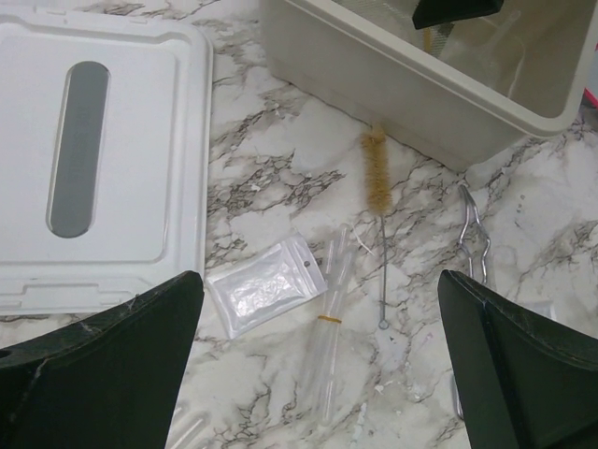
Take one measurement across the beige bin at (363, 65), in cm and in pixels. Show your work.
Physical size ≈ 26.5 cm
Opposite edges: (296, 85), (585, 85)
Apparent size = 585 − 296 = 289 px
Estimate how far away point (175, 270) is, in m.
0.348
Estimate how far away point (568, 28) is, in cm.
38.5
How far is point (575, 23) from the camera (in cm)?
37.8
